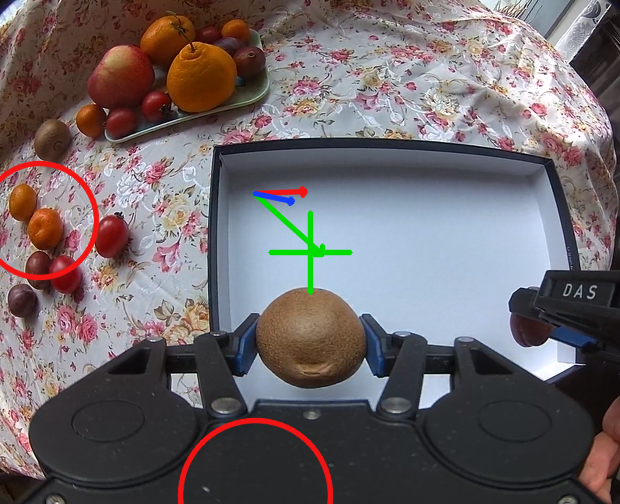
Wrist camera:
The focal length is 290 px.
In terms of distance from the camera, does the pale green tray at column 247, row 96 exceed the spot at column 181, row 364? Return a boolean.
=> True
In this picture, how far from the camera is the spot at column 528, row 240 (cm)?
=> About 23.5 cm
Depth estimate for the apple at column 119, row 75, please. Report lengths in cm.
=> About 19.5 cm
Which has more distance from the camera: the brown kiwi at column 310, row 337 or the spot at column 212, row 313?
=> The spot at column 212, row 313
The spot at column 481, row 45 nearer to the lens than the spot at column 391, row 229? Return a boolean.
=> False
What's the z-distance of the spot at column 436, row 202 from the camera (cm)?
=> About 23.5 cm
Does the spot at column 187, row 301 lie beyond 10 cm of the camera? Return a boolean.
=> True
